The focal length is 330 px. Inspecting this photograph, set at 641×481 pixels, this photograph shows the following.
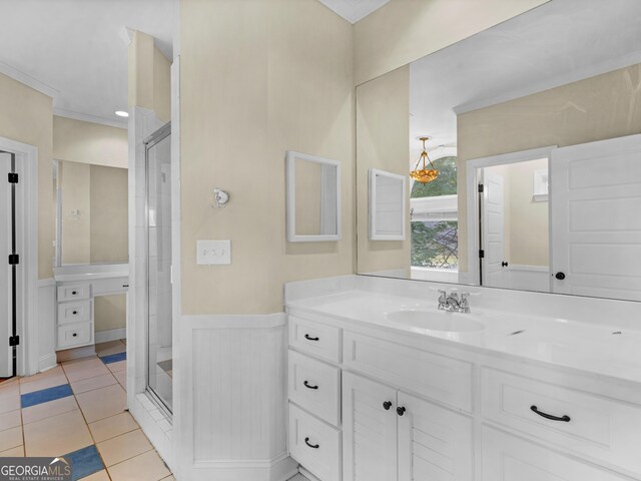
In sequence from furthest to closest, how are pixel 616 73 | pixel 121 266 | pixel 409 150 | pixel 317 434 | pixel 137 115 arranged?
pixel 121 266 > pixel 137 115 > pixel 409 150 > pixel 317 434 > pixel 616 73

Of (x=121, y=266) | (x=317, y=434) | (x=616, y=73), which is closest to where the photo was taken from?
(x=616, y=73)

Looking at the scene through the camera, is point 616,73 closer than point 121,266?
Yes

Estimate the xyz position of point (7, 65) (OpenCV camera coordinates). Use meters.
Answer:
(-2.64, -1.48, 2.82)

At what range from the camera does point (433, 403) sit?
1.15m

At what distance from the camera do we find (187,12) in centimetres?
169

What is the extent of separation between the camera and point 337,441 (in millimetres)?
1474

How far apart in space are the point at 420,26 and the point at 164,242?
6.33 feet

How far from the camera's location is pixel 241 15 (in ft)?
5.46

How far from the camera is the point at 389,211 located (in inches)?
80.3

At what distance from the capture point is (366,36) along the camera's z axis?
6.76 ft

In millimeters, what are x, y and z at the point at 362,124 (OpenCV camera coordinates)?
(262, -729, 2107)

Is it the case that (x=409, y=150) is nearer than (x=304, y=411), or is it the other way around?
(x=304, y=411)

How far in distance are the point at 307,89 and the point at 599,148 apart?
4.46ft

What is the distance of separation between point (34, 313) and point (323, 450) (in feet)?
10.2

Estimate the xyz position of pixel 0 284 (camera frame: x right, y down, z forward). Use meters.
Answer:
(-2.83, 0.39, 2.96)

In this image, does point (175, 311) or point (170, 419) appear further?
point (170, 419)

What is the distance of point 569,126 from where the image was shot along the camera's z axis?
135cm

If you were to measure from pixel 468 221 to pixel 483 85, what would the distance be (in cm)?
66

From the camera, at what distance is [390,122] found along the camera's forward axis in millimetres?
2025

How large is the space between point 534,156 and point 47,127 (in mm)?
4043

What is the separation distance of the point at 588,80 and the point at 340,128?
1184 mm

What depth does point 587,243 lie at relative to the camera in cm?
131
